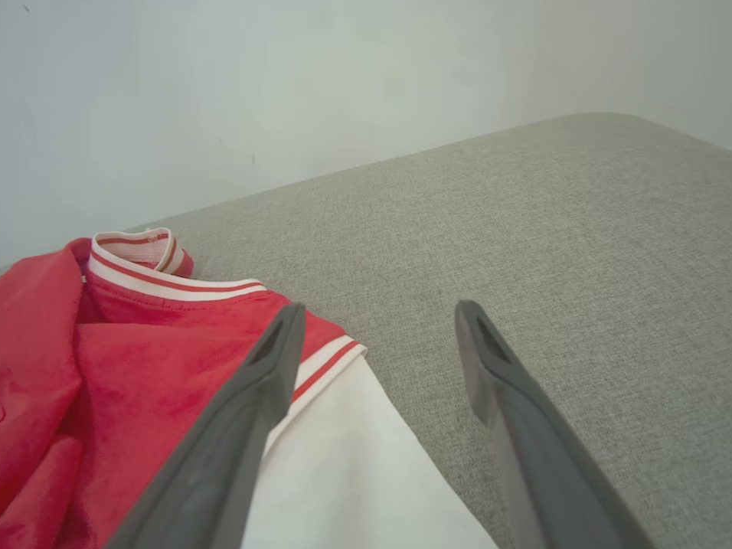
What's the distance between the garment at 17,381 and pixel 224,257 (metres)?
0.145 m.
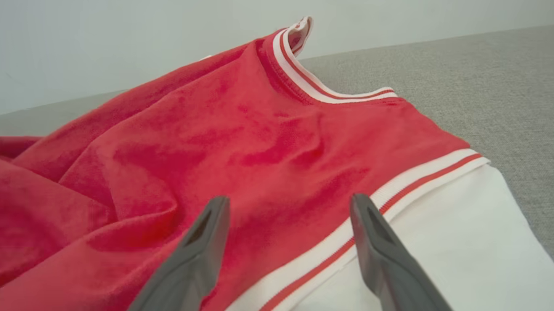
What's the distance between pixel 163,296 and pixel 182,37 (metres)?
0.589 m.
